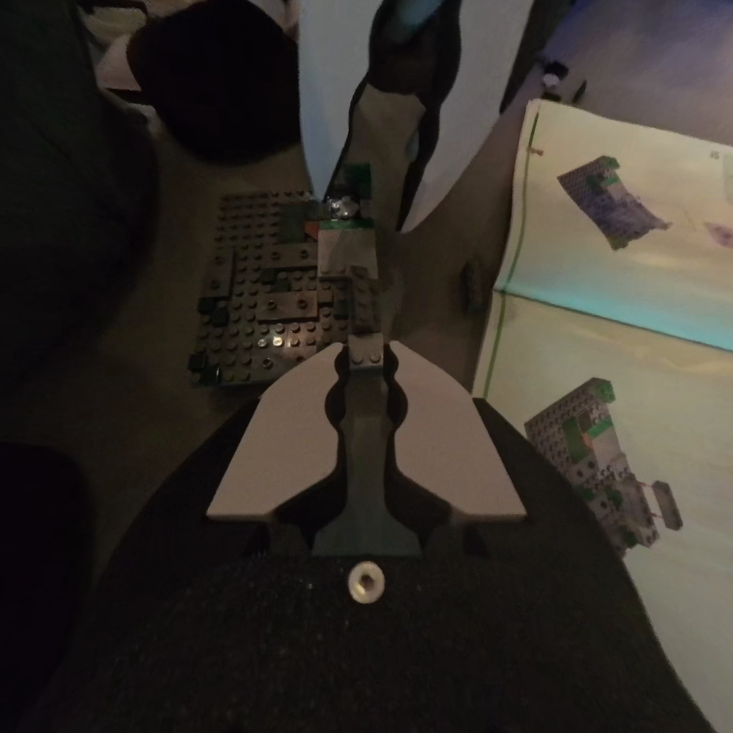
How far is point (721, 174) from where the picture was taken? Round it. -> 23 centimeters.
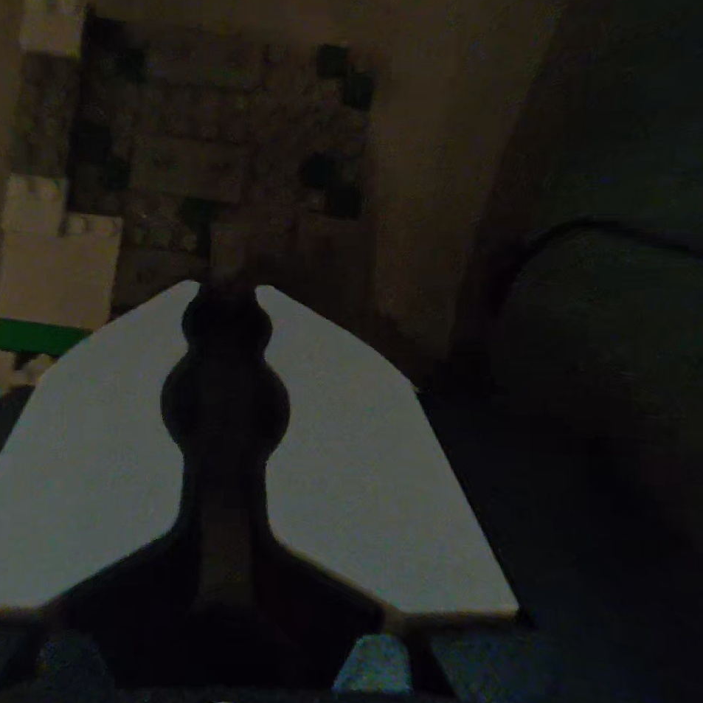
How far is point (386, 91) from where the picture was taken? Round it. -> 18 centimeters.
